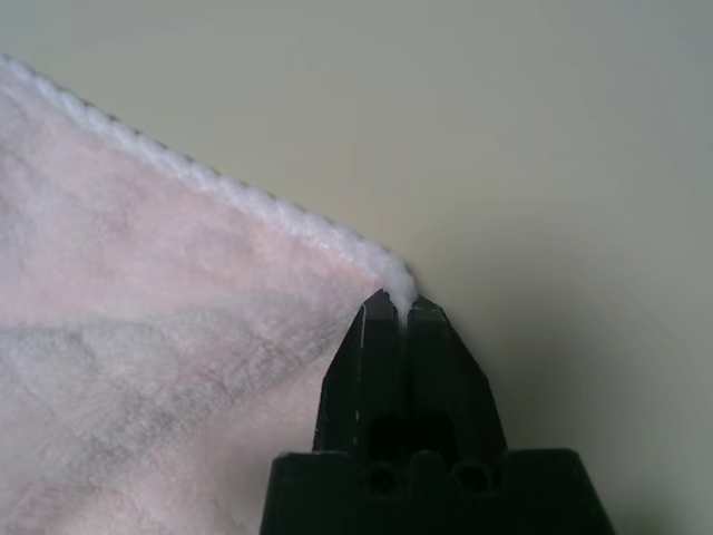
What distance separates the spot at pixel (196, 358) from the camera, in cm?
12.3 centimetres

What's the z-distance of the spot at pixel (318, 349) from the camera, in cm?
12.4 centimetres

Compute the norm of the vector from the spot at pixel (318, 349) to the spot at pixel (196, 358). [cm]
3.4 centimetres

